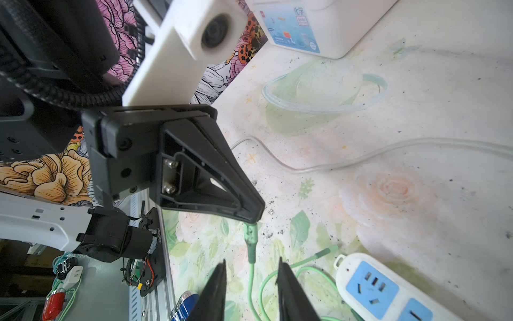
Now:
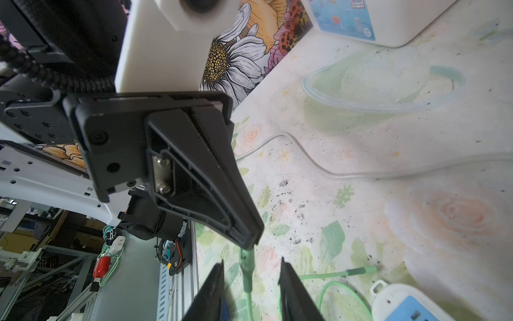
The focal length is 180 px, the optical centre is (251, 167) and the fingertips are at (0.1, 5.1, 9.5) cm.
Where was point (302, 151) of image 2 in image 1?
[268, 152]
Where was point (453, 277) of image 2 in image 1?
[392, 240]
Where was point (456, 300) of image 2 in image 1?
[396, 258]
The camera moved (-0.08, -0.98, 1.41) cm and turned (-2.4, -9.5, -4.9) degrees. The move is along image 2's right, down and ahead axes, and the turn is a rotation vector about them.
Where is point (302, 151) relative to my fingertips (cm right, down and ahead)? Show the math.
Same point in image 1: (268, 152)
Lens distortion: small
With the camera's turn undone = (268, 152) rotated by (2.4, 9.5, 4.9) degrees = (301, 147)
Shift in y = 147 - 151 = -4 px, too small to triangulate
Depth ~ 33.6 cm
Right of the camera ~ 9.5 cm
Down from the camera ~ -2.7 cm
From the fingertips = (right, down, depth) - fingertips = (9.5, -2.7, 33.6) - (0.1, 5.1, 9.5) = (9.4, -7.8, 24.1) cm
Between the fingers? no
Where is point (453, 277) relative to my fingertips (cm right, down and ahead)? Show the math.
Same point in image 1: (392, 240)
Lens distortion: small, but non-square pixels can throw off triangulation
Depth ~ 16.7 cm
Right of the camera ~ 18.8 cm
Down from the camera ~ 9.5 cm
From the fingertips = (right, down, depth) - fingertips = (18.8, 9.5, 16.7) - (0.1, 5.1, 9.5) = (18.7, 4.4, 7.2) cm
Between the fingers? no
